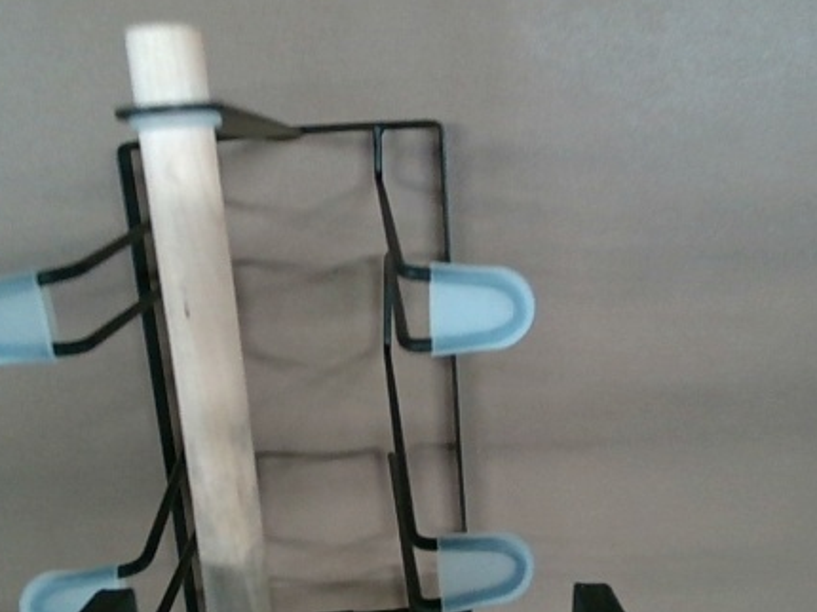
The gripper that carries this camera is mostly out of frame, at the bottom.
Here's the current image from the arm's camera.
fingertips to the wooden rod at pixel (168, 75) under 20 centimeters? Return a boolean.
True

